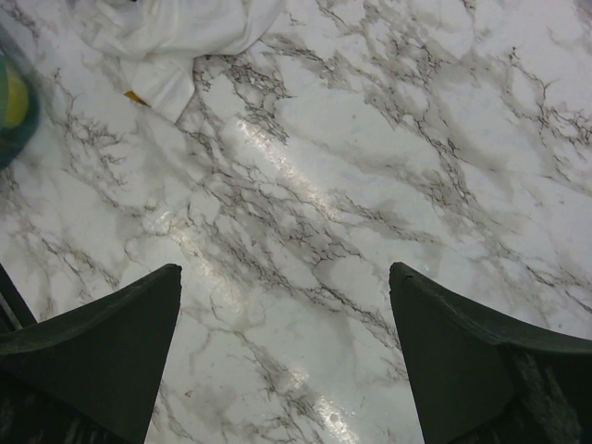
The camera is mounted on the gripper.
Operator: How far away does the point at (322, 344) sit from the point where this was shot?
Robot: Depth: 15.1 in.
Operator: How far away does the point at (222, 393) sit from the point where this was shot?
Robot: Depth: 15.6 in.
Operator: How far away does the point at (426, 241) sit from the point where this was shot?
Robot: Depth: 14.8 in.
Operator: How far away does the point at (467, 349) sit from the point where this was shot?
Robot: Depth: 3.1 in.
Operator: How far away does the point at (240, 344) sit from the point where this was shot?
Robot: Depth: 15.7 in.
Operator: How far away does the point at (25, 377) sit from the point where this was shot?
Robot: Depth: 2.5 in.
